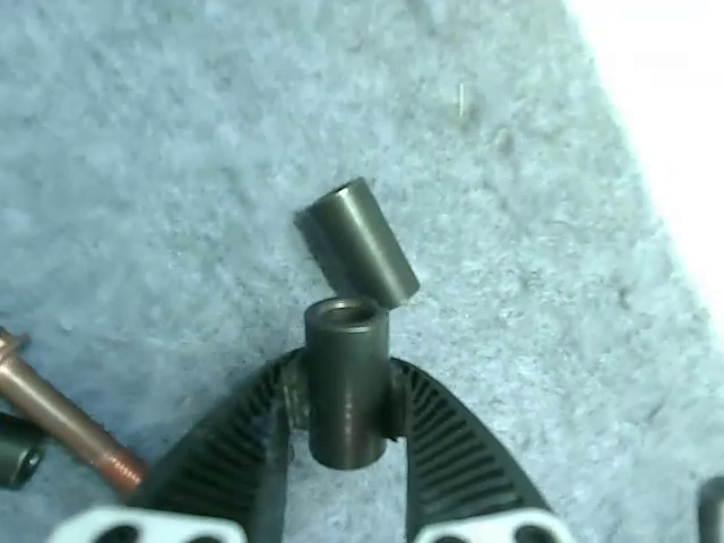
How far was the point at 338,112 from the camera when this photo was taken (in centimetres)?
13.9

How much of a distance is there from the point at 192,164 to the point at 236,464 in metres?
0.084

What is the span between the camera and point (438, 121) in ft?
0.466

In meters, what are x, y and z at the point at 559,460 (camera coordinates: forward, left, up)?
(0.167, -0.060, -0.062)

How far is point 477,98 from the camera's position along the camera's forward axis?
0.142 meters

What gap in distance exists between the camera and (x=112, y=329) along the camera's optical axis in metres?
0.145

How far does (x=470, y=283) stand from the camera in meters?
0.152

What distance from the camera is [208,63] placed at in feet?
0.436

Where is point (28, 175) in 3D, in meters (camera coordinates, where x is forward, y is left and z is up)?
(0.134, 0.091, 0.025)

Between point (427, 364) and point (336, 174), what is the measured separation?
6.3cm

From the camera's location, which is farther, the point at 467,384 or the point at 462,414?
the point at 467,384

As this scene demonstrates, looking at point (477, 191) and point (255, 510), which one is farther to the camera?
point (477, 191)

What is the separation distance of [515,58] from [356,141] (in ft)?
0.161

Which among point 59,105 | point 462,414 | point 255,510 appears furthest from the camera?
point 59,105

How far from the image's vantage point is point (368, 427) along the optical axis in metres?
0.111

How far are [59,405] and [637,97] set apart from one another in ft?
0.601

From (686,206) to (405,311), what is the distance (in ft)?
0.297

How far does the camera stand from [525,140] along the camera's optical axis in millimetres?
145

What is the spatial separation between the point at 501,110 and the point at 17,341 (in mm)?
145

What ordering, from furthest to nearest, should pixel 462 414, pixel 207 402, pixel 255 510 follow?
pixel 207 402
pixel 462 414
pixel 255 510

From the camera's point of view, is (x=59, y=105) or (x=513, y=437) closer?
(x=59, y=105)

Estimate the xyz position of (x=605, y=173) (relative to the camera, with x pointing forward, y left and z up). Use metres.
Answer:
(0.150, -0.067, 0.029)

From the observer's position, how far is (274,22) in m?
0.132
